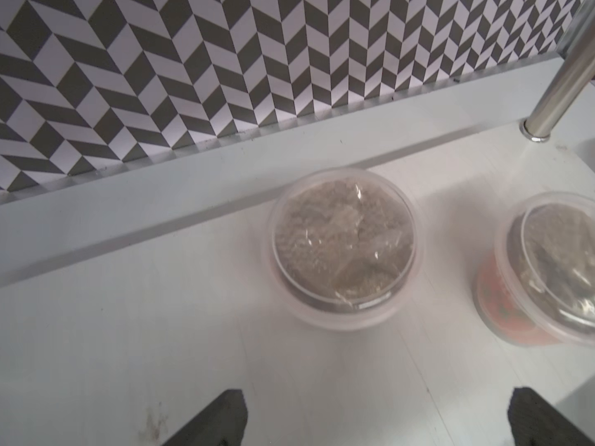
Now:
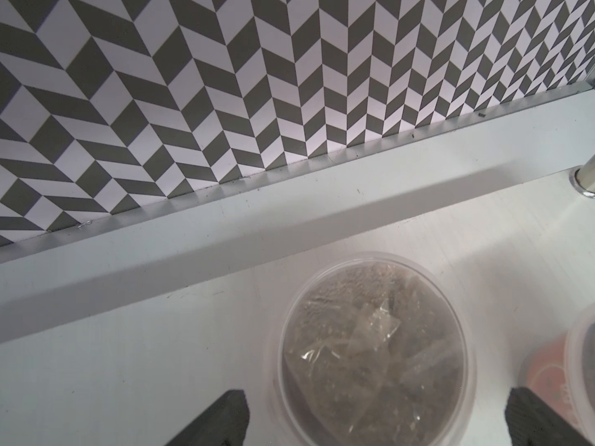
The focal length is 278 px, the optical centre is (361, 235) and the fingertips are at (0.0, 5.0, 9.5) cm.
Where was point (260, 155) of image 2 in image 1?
[253, 112]
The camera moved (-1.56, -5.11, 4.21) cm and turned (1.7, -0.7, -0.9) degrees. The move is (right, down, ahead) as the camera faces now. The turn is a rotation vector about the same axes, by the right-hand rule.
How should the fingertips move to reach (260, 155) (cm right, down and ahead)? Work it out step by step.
Match in image 1: (253, 112)
Lens distortion: small, but non-square pixels can throw off triangulation
Estimated depth ≈ 29.1 cm
Right of the camera ≈ -10.6 cm
Down from the camera ≈ -7.9 cm
Offset = (right, down, depth) - fingertips = (-10.6, -7.9, 29.1) - (0.0, 5.0, 9.5) = (-10.6, -12.9, 19.6) cm
Between the fingers? no
